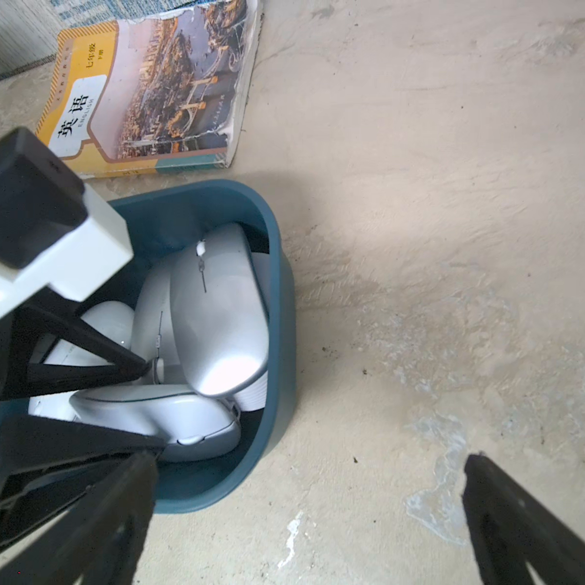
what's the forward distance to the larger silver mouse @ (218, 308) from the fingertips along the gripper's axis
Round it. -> Roughly 10cm
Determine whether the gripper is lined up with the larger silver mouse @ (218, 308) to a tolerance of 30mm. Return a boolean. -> False
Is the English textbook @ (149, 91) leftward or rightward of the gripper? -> Left
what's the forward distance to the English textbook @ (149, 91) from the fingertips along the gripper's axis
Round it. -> Roughly 32cm
